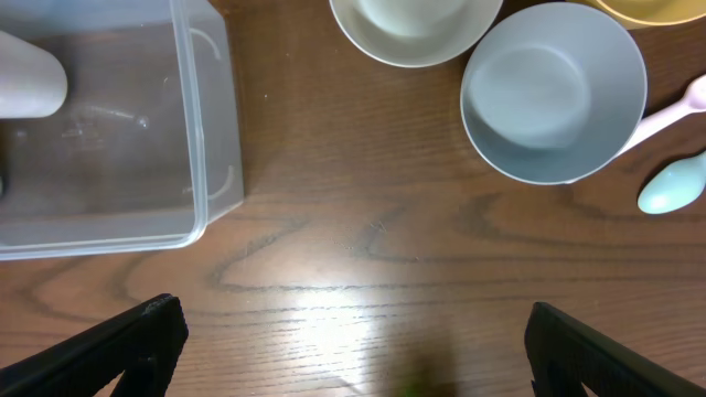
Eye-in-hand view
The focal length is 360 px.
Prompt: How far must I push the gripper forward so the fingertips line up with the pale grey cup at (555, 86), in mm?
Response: 219 mm

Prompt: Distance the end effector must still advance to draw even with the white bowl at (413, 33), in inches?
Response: 9.5 in

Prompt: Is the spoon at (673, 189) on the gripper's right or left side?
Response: Right

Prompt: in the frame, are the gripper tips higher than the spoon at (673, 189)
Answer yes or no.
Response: No

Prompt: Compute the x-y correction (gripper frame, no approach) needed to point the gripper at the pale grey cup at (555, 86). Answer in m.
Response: Right by 0.160 m, up by 0.034 m

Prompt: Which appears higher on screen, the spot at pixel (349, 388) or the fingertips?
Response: The fingertips

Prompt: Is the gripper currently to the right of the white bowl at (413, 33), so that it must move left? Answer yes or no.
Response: No

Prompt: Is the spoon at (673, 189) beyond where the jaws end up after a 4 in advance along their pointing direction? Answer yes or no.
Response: Yes

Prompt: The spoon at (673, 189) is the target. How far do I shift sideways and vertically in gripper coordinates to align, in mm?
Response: Right by 248 mm, down by 37 mm

